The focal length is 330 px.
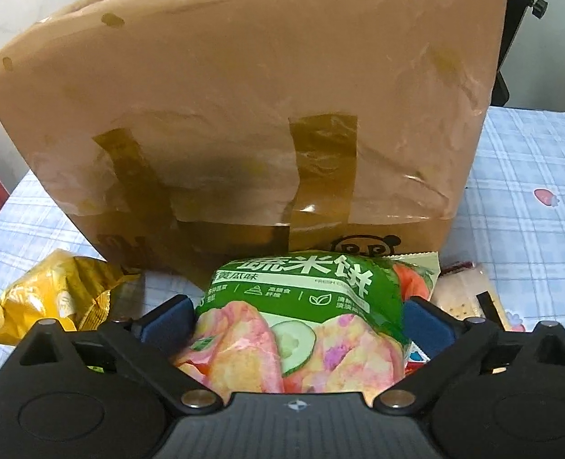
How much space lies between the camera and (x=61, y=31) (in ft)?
0.380

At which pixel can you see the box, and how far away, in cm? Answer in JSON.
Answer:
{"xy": [255, 99], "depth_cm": 13.8}

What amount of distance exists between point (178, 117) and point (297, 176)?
0.218 ft

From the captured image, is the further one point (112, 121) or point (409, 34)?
point (112, 121)

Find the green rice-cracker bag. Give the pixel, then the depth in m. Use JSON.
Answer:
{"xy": [300, 317], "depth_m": 0.110}

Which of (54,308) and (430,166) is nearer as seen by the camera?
(430,166)

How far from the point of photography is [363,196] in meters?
0.173

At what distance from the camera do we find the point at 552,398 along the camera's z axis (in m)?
0.044

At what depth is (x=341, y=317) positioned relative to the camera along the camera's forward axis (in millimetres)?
107

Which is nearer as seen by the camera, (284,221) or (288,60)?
(288,60)

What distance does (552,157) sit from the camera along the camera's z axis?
0.299m

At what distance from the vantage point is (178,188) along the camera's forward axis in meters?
0.193

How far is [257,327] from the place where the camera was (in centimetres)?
10.3

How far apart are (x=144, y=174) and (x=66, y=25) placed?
100mm

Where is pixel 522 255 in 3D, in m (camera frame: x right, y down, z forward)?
(0.205, 0.024, 0.237)

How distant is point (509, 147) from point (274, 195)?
0.310 meters

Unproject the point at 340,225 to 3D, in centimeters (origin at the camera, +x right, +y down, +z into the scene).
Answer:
(3.4, -0.2, 19.4)

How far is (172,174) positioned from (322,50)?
0.112 meters

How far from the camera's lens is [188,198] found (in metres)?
0.198
